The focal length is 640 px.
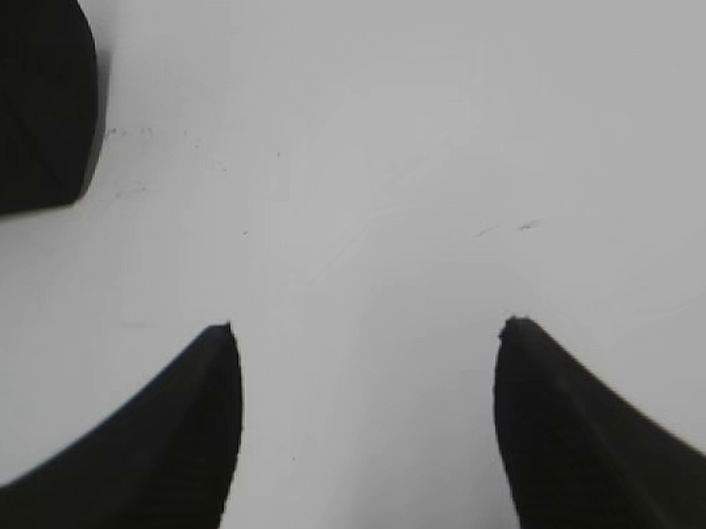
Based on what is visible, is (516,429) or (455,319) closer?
(516,429)

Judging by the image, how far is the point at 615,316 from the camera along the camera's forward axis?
349 mm

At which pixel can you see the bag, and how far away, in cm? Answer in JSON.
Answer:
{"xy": [11, 80], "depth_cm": 34.9}

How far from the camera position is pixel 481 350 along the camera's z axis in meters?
0.345

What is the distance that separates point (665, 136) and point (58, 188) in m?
0.384

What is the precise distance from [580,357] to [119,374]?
0.245m

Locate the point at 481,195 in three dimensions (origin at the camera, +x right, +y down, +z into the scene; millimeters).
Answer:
(80, -43, 397)

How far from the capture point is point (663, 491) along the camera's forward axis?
69mm

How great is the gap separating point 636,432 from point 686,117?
400 millimetres

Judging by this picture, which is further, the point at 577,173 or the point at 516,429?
the point at 577,173

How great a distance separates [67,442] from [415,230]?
21.7 centimetres

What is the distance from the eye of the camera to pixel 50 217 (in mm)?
412

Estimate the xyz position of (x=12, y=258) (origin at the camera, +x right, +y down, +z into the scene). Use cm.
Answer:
(-20.3, -0.4, 39.8)

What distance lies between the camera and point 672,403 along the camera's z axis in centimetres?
32.4

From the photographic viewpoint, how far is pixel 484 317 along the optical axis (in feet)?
1.163

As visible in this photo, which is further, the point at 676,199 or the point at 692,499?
the point at 676,199

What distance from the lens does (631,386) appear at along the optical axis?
0.330 metres

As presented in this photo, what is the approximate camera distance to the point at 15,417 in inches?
13.61
